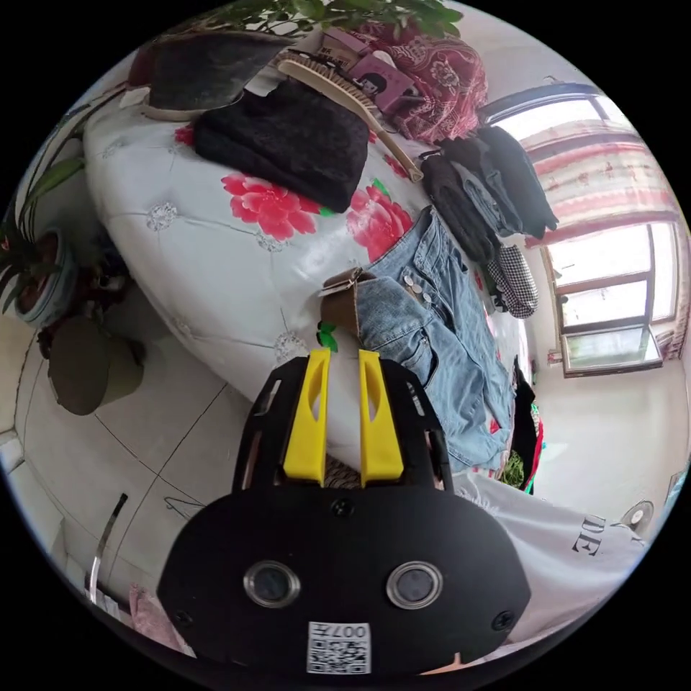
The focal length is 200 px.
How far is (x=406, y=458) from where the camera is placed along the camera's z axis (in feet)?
0.213

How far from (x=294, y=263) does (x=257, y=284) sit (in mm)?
49

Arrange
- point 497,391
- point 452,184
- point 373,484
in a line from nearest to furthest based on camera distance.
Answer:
point 373,484 < point 452,184 < point 497,391

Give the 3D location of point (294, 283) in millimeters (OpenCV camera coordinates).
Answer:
(-53, -68, 194)

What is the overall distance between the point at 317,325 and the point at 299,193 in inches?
6.99

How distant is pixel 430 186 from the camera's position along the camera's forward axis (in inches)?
16.62

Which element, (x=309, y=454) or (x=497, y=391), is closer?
(x=309, y=454)

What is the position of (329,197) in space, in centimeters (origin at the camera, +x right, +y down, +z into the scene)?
(-2.3, -20.2, 22.2)

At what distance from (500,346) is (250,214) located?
3.091 ft

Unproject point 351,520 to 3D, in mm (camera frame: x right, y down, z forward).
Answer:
(1, 45, 43)

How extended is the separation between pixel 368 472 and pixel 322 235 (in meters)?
0.249

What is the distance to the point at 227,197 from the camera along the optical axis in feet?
0.500

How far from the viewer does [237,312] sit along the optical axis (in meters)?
0.160

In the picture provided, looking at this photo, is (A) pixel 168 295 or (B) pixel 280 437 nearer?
(B) pixel 280 437

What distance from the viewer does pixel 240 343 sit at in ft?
0.536

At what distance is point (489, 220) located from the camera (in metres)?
0.463

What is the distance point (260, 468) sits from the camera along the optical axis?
0.196 feet

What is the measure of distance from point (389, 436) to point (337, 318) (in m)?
0.146

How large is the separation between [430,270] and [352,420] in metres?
0.304

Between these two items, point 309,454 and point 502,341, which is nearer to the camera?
point 309,454

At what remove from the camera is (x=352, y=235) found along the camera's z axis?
0.256 m

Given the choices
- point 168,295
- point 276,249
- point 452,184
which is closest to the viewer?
point 168,295

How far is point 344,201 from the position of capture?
0.749 ft
